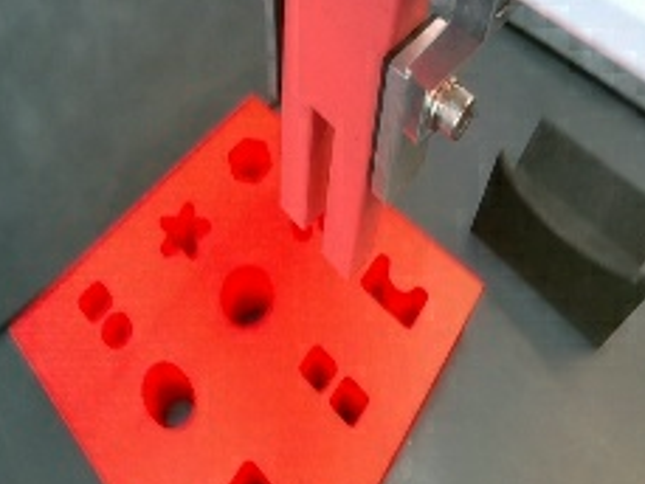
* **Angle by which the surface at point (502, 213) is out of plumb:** 0 degrees
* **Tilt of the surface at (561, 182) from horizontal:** 50 degrees
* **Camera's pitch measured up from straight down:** 34 degrees
